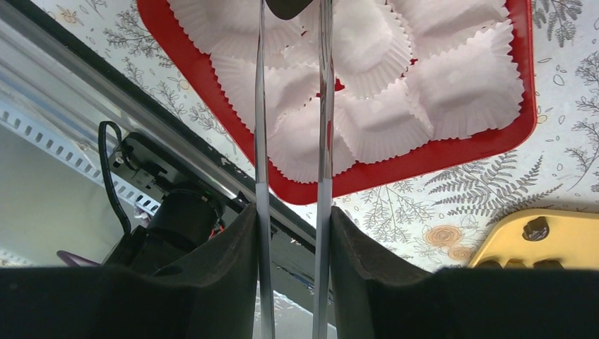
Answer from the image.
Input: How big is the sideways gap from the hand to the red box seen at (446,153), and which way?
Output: 4.2 in right
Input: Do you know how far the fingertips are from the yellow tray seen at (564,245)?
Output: 13.2 in
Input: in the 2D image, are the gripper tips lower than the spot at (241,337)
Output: no
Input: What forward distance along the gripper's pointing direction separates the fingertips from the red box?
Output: 2.7 in
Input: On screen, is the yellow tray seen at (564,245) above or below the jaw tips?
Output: below
